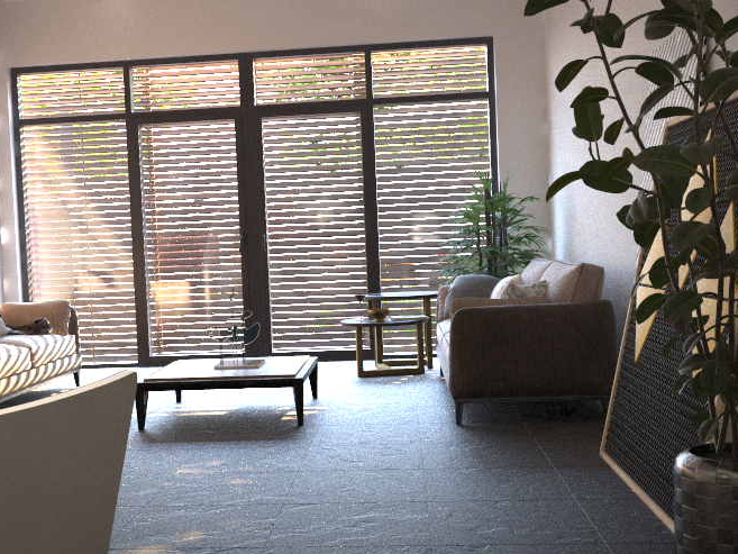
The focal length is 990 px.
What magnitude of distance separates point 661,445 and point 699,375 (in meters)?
0.98

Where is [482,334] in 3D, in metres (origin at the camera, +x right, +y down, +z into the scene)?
(0.65, 0.33, 5.79)

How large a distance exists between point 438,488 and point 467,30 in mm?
5679

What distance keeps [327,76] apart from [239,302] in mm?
2274

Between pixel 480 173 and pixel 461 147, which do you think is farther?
pixel 461 147

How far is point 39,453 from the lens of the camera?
3.74 ft

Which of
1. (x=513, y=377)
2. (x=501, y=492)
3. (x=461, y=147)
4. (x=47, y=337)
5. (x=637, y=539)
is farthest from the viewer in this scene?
(x=461, y=147)

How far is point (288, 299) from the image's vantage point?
9.38m

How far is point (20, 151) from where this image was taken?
934 centimetres

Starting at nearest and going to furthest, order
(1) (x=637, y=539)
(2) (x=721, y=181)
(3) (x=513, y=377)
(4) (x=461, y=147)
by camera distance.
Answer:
(1) (x=637, y=539) → (2) (x=721, y=181) → (3) (x=513, y=377) → (4) (x=461, y=147)

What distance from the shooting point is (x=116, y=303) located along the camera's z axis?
31.0 feet

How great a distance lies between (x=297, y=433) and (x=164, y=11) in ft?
16.4

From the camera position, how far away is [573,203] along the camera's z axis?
25.9ft

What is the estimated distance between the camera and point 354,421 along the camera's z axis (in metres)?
6.07

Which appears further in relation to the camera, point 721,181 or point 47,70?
point 47,70

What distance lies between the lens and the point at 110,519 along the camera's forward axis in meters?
1.42

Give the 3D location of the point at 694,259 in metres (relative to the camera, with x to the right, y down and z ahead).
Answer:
(1.28, -0.07, 4.05)

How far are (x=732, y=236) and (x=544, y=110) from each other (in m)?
5.62

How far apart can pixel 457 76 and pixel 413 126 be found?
599 millimetres

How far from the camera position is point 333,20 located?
9.11 meters

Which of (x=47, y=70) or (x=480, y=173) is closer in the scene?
(x=480, y=173)

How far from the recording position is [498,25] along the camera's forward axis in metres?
9.07

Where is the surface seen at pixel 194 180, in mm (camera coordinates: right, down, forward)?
(-1656, -919, 9373)
